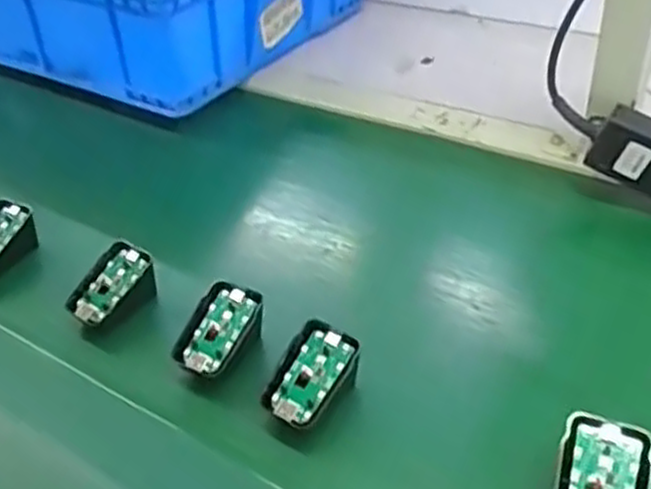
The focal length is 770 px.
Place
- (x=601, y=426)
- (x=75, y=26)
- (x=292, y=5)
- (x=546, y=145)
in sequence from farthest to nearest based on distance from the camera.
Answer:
(x=292, y=5), (x=75, y=26), (x=546, y=145), (x=601, y=426)

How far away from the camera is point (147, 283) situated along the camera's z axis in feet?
1.893

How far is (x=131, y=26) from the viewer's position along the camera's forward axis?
765 mm

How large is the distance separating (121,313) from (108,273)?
0.032 meters

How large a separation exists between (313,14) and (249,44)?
0.132 meters

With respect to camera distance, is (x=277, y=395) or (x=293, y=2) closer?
(x=277, y=395)

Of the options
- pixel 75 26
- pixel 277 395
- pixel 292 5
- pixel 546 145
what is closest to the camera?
pixel 277 395

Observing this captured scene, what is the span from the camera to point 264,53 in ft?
2.887

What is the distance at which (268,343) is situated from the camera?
57.3cm

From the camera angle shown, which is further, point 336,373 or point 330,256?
point 330,256

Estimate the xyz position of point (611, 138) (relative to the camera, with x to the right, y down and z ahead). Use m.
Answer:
(0.225, -0.085, 0.628)

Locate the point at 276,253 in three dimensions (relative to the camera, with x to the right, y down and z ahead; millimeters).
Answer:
(-41, 7, 631)

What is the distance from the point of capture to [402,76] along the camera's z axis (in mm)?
851

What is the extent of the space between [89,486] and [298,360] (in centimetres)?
39.6

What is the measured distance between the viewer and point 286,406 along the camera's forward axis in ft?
1.587

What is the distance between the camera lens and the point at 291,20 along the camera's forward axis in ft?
2.995

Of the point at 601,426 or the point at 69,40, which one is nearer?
the point at 601,426

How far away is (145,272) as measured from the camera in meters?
0.572

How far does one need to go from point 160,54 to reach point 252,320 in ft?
1.207

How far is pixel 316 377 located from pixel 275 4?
0.539 metres

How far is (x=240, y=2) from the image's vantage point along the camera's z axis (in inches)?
31.86

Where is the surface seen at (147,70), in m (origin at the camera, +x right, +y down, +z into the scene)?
(-0.189, -0.185, 0.790)

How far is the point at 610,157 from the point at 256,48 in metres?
0.410
